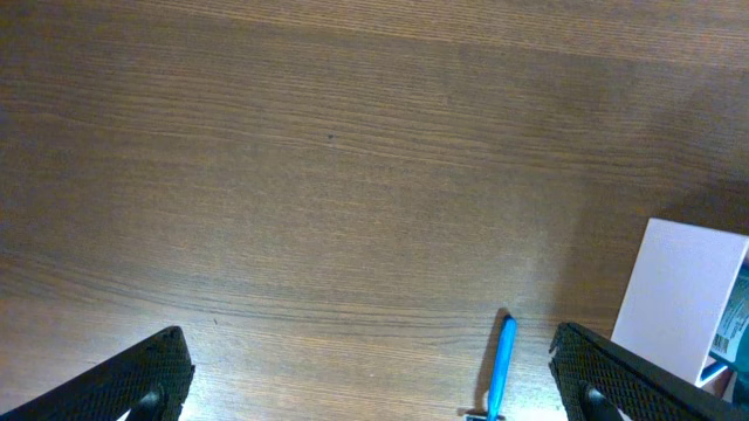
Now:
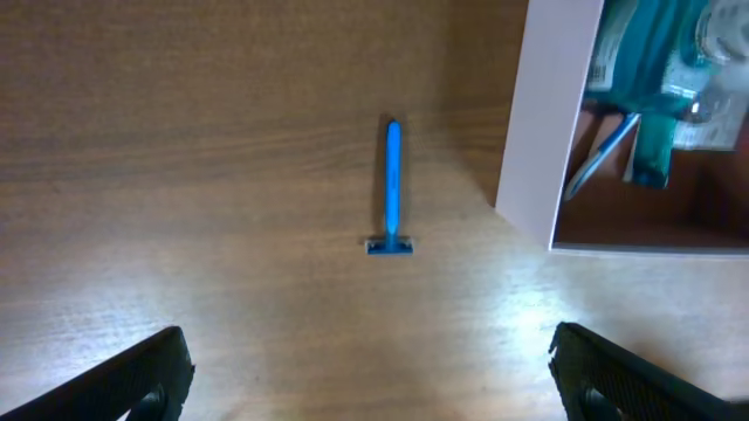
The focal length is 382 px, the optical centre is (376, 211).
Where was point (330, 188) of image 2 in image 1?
[442, 362]
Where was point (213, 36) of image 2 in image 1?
[375, 227]
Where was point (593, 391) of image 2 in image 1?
on the gripper
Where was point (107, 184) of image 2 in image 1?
[256, 324]
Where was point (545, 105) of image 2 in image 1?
[660, 347]
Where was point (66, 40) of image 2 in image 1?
[262, 212]
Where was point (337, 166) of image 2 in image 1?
[453, 344]
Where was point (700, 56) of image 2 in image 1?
out of view
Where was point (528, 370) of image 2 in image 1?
out of view
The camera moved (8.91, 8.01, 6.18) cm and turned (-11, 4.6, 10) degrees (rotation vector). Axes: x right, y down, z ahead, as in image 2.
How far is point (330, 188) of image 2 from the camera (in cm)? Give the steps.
Same point in image 1: (442, 362)
Lens distortion: small
Without the rotation = (442, 362) rotated by (11, -4.6, -10) degrees = (426, 271)
Shift in x = 426 - 330 = 96 px
Pixels from centre = 426 - 376 = 50 px
Depth = (focal length × move right - pixels from centre × move ahead) / shift = (382 × 8.91 - 50 × 6.18) / 96 = (3403.62 - 309) / 96 = 3094.62 / 96 = 32.2 cm
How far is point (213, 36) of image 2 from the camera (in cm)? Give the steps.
Same point in image 1: (375, 227)
Lens distortion: small
Without the rotation = (375, 227) rotated by (11, -4.6, -10) degrees = (341, 156)
Shift in x = 341 - 213 = 128 px
Pixels from centre = 341 - 376 = -35 px
Depth = (focal length × move right - pixels from centre × move ahead) / shift = (382 × 8.91 - (-35) × 6.18) / 128 = (3403.62 - (-216.3)) / 128 = 3619.92 / 128 = 28.3 cm
